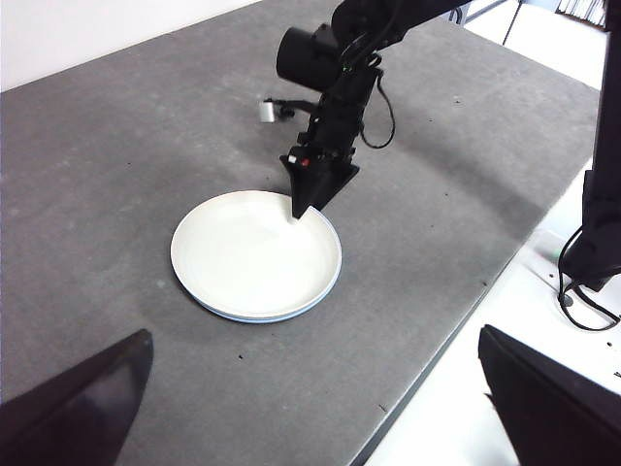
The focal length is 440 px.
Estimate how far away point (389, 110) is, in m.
0.80
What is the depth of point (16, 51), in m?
0.72
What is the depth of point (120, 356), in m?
0.10
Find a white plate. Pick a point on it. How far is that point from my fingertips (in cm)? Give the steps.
Where the fingertips would meet: at (321, 339), depth ≈ 12.3 cm
White plate: at (255, 264), depth ≈ 55.3 cm
Forward = object depth - fingertip depth = 55.3 - 12.3 = 43.0 cm
Right of the fingertips ≈ -7.9 cm
Down from the fingertips ≈ 1.0 cm
Straight-line distance = sqrt(forward^2 + right^2 + down^2) = sqrt(43.0^2 + (-7.9)^2 + 1.0^2) = 43.7 cm
